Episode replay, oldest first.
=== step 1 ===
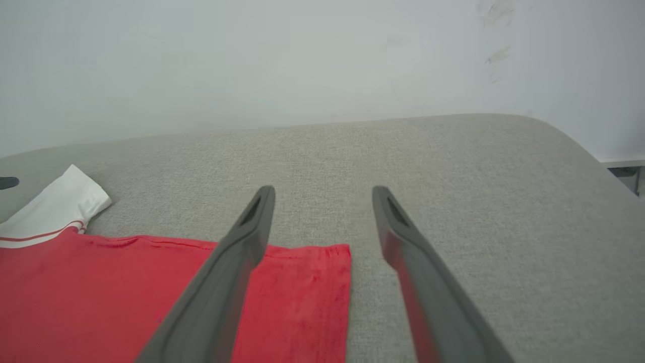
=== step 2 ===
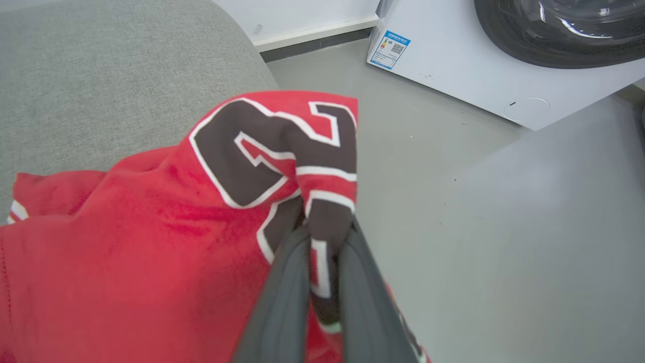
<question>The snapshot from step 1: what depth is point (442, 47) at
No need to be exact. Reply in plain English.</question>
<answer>It's about 19 inches away.</answer>
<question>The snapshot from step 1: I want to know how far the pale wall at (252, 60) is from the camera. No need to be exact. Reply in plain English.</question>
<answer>Estimated at 20 inches.</answer>
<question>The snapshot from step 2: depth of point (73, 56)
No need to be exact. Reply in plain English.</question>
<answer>The camera is 8 inches from point (73, 56).</answer>
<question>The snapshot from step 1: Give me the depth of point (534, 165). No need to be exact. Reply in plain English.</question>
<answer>That's 11 inches.</answer>
